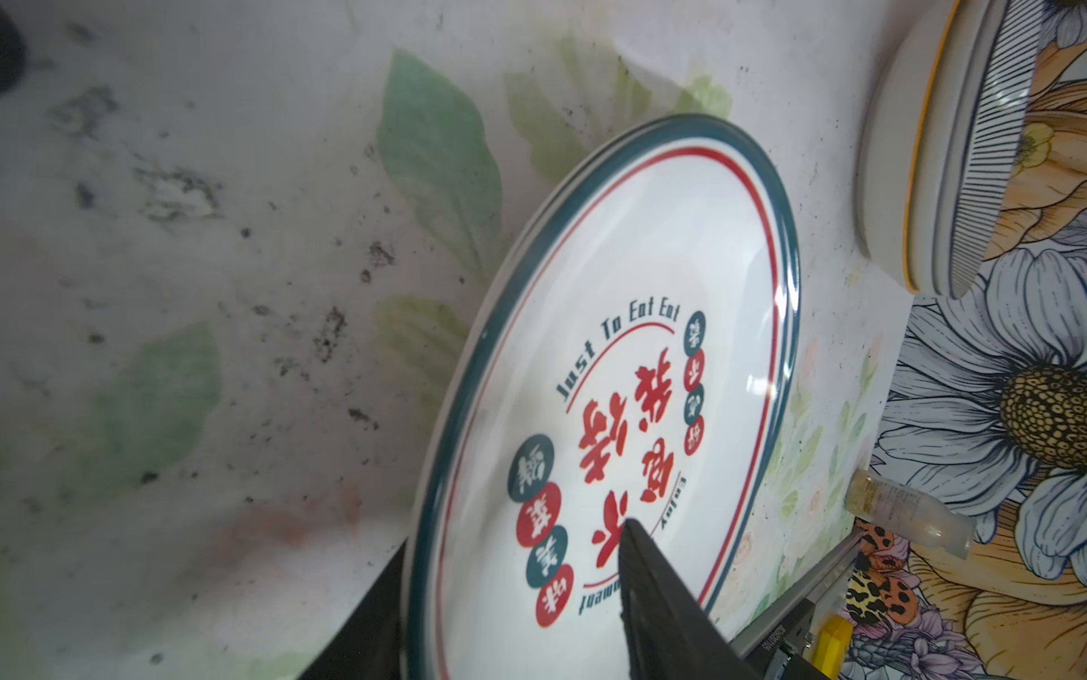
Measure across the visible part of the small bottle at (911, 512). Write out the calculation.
True size ~ 4.8 cm
Endpoints: (902, 535), (920, 491)
Apparent size = sqrt((920 - 902)**2 + (535 - 491)**2) = 48 px
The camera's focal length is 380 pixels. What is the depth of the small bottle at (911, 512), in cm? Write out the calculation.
Depth = focal length * true size / apparent size = 380 * 4.8 / 48 = 38.0 cm
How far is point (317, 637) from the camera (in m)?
0.10
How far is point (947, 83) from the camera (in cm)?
21.5
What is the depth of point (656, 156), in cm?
10.9
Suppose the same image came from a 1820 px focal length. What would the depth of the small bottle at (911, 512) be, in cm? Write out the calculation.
Depth = focal length * true size / apparent size = 1820 * 4.8 / 48 = 182.0 cm
